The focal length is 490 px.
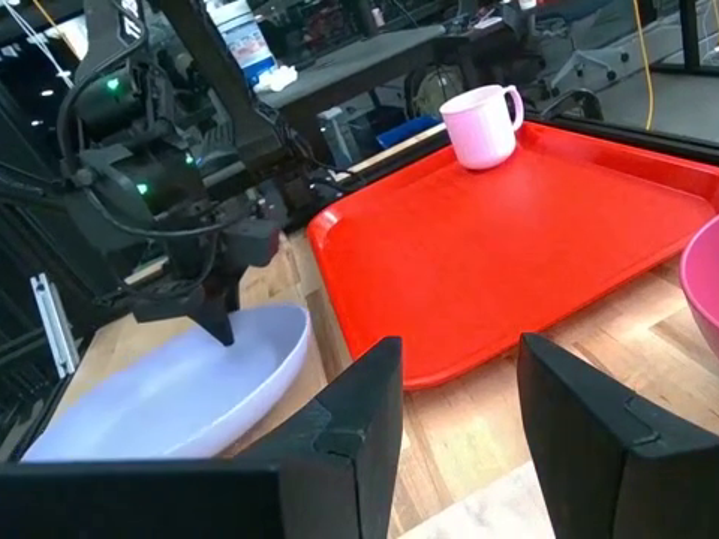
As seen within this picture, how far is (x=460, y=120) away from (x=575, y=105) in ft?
0.65

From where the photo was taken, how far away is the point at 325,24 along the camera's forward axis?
3.15 metres

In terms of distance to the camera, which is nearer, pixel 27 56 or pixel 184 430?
pixel 184 430

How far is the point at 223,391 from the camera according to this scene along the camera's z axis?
1.544 ft

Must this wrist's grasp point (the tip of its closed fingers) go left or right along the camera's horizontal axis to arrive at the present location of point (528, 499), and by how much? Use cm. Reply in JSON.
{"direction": "right", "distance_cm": 6.7}

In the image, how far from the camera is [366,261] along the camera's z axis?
0.57 m

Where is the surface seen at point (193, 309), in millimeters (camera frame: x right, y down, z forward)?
(-143, 35, 442)

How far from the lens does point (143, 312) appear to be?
1.455 ft

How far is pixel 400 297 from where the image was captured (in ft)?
1.56

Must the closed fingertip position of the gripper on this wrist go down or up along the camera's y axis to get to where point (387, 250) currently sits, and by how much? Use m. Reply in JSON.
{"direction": "up", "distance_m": 0.041}

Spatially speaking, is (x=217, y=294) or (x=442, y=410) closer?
(x=442, y=410)

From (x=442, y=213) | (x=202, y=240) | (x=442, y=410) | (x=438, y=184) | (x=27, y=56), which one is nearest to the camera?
(x=442, y=410)

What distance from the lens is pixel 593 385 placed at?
0.07 m

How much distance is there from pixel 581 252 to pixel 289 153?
44.9 cm

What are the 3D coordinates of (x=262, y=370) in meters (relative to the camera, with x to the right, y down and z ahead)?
(-0.090, 0.096, 0.472)

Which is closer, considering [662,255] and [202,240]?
[662,255]

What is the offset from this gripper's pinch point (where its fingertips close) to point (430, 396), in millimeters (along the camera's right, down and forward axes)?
(30, 74, 246)

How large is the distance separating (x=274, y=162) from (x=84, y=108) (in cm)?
31.4

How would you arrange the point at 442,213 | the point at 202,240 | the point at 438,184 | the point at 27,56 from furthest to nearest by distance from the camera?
the point at 27,56 > the point at 438,184 > the point at 442,213 > the point at 202,240

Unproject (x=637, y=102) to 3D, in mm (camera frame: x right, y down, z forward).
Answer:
(1847, -1114, 3037)

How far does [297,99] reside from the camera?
1044 mm

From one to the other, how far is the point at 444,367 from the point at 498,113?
1.352 ft

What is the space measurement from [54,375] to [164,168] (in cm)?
42.5

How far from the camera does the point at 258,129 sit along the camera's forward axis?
675 mm

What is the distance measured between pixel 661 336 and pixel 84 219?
428mm

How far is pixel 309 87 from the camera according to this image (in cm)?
109.2

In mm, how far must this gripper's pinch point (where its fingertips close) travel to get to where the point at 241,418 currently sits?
287
